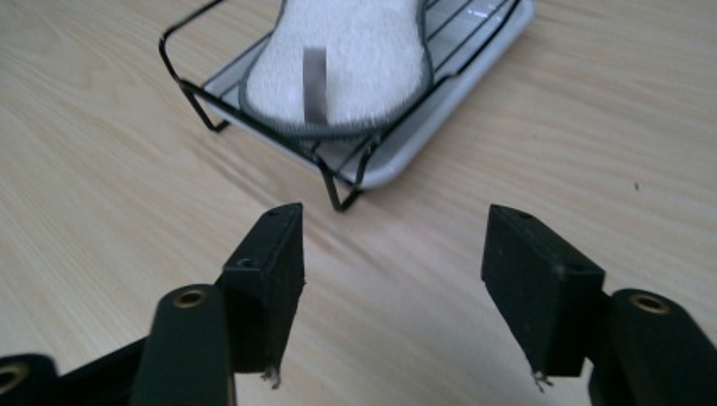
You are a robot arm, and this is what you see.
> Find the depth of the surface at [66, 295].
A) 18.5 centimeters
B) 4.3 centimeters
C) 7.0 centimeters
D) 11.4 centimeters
A
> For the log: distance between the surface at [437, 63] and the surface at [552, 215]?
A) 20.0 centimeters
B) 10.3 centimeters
B
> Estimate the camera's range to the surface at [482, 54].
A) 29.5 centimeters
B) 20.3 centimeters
B
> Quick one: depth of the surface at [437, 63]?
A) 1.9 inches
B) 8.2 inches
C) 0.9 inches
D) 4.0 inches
B
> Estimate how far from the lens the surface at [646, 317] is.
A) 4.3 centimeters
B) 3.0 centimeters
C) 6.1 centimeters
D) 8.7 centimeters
C
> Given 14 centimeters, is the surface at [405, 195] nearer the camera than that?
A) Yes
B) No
B
